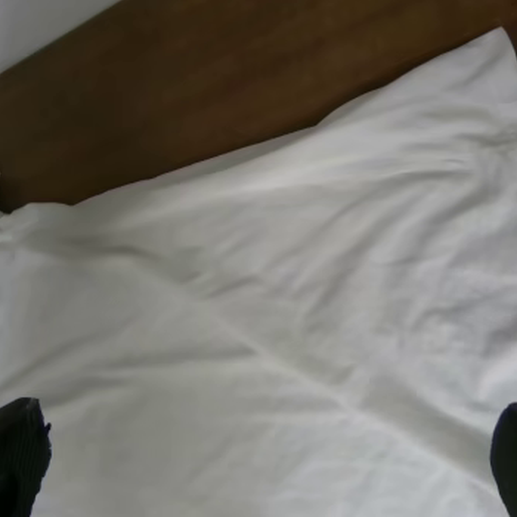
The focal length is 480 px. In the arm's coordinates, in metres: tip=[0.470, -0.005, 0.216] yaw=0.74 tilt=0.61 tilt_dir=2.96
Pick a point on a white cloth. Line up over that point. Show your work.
White cloth: at (276, 322)
Where the gripper would land: (411, 320)
Offset right in the picture ≈ -0.091 m
Offset up in the picture ≈ -0.006 m
Picture right, in the arm's axes = (cos(yaw), sin(yaw)) = (cos(0.74), sin(0.74)) = (0.738, 0.674)
Picture up, in the arm's axes = (-sin(yaw), cos(yaw)) = (-0.674, 0.738)
Move = offset right * picture right + offset up * picture up = -0.091 * (0.738, 0.674) + (-0.006) * (-0.674, 0.738) = (-0.063, -0.066) m
New position = tip + move = (0.470, -0.005) + (-0.063, -0.066) = (0.407, -0.071) m
Distance to move = sqrt((-0.063)^2 + (-0.066)^2) = 0.091 m
Already lined up (within 0.02 m)? 0.091 >= 0.02, so no
